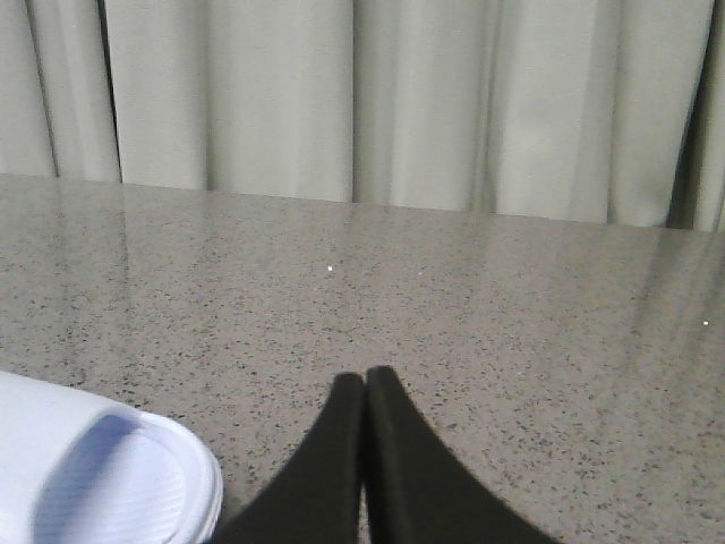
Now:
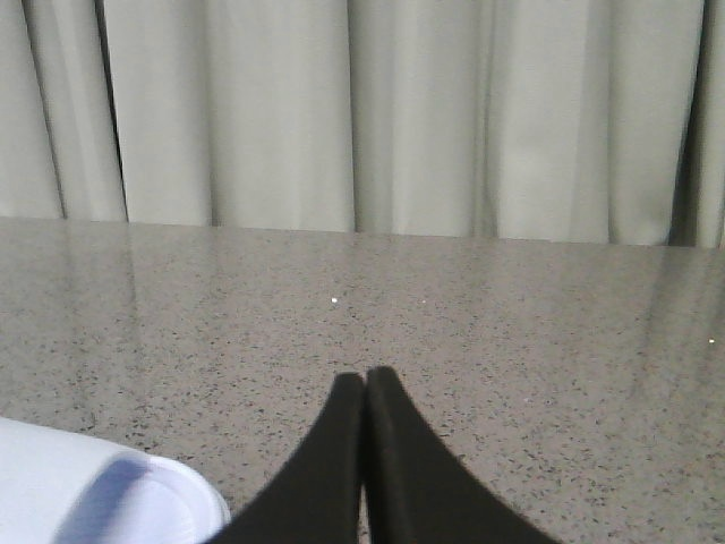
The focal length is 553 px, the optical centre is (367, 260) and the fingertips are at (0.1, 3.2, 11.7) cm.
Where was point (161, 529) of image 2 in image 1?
[151, 484]
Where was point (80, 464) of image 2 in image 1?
[69, 417]
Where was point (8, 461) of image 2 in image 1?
out of view
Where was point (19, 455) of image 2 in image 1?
[7, 405]
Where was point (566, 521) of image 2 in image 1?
[556, 493]
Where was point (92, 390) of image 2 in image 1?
[82, 346]
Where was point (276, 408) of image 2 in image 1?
[270, 371]
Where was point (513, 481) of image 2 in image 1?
[505, 451]
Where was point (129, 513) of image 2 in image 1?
[119, 468]
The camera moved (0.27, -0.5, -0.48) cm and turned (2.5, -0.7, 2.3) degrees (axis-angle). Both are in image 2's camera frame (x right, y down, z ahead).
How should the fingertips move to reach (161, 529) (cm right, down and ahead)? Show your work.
Match in image 1: (151, 484)
Lens distortion: small
With the camera's turn undone = (151, 484) rotated by (-2.5, 0.7, -2.3) degrees = (164, 520)
Shift in y = 520 - 529 = -9 px, too small to triangulate
Depth by eye: about 20.4 cm
Right of the camera: about -7.5 cm
Down from the camera: about 9.8 cm
From the fingertips = (right, down, depth) - fingertips = (-7.5, 9.8, 20.4) - (0.1, 3.2, 11.7) = (-7.6, 6.6, 8.7) cm
Between the fingers? no
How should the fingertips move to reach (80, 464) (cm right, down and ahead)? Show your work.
Match in image 1: (69, 417)
Lens distortion: small, but the shift is too small to rely on once the turn is undone
Depth by eye: about 19.9 cm
Right of the camera: about -10.2 cm
Down from the camera: about 7.2 cm
From the fingertips = (right, down, depth) - fingertips = (-10.2, 7.2, 19.9) - (0.1, 3.2, 11.7) = (-10.3, 4.0, 8.2) cm
Between the fingers? no
